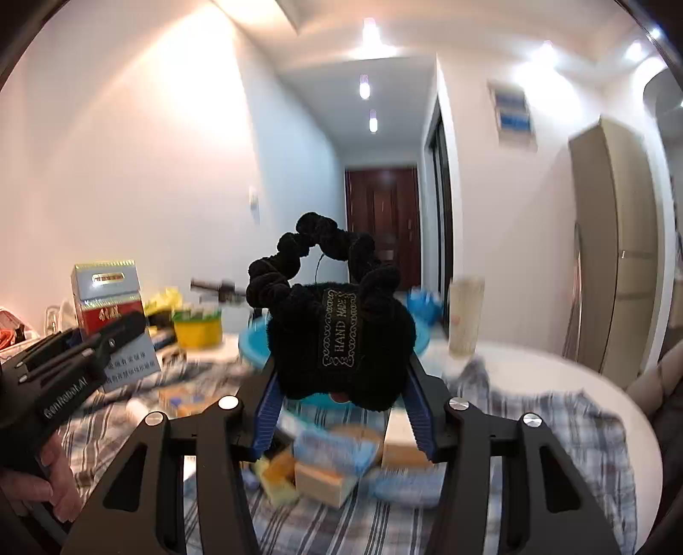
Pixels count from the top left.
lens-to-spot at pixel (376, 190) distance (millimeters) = 4114
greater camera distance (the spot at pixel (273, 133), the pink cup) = not in frame
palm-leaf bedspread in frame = false
